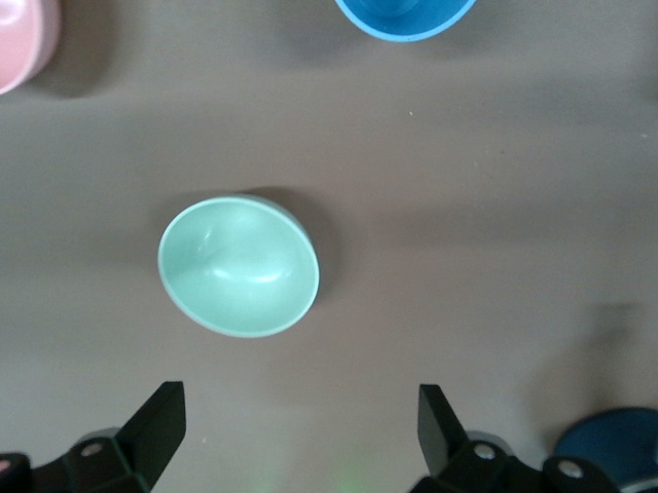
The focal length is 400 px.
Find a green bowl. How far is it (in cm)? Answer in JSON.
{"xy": [239, 267], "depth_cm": 38.3}
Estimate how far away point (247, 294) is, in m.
0.385
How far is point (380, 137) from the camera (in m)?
0.328
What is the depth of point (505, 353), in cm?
43.1
